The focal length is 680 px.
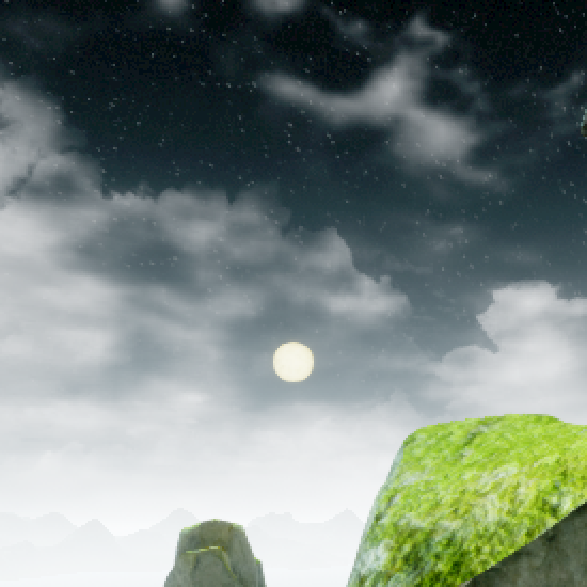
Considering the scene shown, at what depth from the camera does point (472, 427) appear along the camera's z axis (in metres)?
2.63

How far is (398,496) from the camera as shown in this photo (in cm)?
223

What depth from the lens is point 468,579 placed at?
157 cm

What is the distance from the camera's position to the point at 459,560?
166 cm

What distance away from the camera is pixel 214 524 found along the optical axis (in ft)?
83.6

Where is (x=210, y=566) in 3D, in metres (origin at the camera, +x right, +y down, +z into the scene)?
(-2.67, 9.44, 23.60)

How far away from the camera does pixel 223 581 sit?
23.4m

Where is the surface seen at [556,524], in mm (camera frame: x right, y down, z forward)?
(652, 575, 1564)

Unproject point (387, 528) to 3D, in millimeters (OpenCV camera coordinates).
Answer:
(294, 723, 2018)

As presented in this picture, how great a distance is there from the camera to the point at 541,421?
2533 millimetres

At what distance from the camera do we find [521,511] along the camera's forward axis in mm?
1700

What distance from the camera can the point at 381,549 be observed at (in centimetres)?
193
